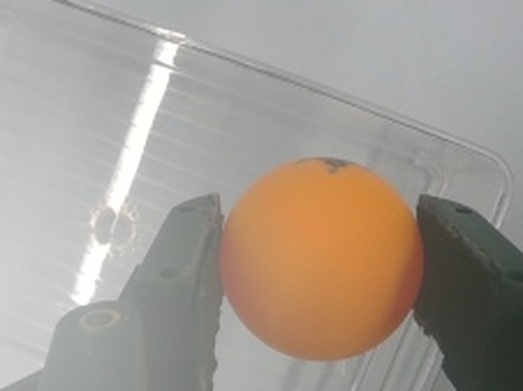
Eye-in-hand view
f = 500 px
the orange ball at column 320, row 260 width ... 3.5 centimeters.
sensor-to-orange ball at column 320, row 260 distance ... 7.7 centimeters.
